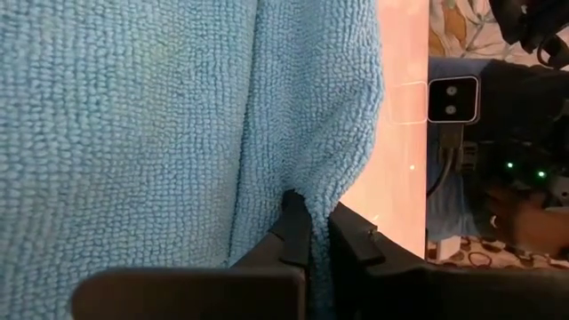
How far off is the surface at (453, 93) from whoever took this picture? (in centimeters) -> 28.3 cm.
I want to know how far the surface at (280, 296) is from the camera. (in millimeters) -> 36 mm.
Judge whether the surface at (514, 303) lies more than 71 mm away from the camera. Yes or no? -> No.
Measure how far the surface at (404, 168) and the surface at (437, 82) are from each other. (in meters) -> 0.105 m.
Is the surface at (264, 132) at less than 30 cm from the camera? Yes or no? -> Yes.
